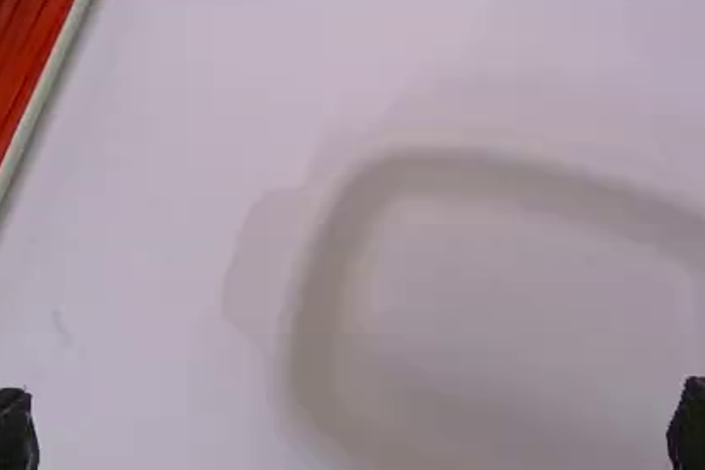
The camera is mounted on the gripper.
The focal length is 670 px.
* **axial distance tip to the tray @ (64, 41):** 26 cm
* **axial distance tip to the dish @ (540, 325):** 16 cm
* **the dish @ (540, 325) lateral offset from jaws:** 8 cm to the right
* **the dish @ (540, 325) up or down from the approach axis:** down
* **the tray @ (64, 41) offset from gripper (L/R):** 15 cm to the left
